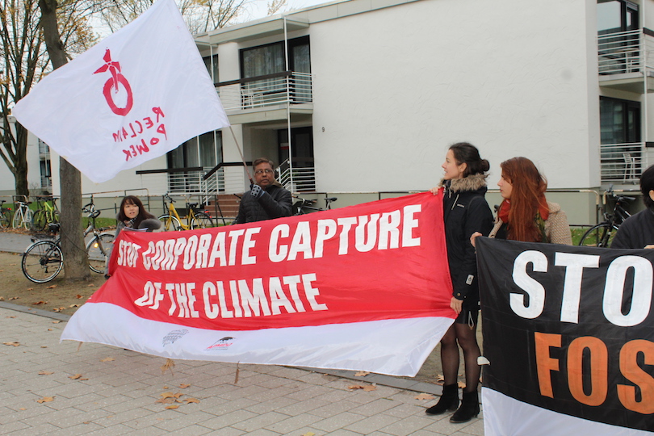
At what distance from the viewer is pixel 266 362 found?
4875 mm

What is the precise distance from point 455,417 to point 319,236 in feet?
5.70

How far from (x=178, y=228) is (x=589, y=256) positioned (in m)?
14.7

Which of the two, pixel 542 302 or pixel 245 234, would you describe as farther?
pixel 245 234

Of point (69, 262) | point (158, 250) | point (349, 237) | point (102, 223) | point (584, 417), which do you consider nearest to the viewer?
point (584, 417)

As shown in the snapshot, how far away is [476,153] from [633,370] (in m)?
1.81

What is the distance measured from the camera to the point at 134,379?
5.86 meters

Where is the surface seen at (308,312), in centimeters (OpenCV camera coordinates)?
(-15, 76, 511)

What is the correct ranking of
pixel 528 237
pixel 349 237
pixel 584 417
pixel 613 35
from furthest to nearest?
1. pixel 613 35
2. pixel 349 237
3. pixel 528 237
4. pixel 584 417

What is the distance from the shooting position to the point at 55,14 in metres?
11.2

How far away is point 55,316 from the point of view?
895 cm

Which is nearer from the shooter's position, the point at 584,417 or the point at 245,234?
the point at 584,417

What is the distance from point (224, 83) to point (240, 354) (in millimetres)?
20795

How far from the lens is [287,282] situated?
527 centimetres

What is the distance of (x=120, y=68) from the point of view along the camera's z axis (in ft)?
19.4

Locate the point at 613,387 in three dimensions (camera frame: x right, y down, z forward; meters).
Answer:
(1.48, 0.88, 3.27)

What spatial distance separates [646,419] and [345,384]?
2.78 m

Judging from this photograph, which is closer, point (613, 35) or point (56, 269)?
point (56, 269)

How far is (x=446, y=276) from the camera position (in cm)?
450

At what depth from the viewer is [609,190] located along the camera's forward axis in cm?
1315

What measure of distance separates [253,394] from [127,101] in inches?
113

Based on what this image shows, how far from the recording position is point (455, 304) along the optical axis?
4328mm

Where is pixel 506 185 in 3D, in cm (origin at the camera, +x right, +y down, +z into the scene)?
(122, -22, 429)
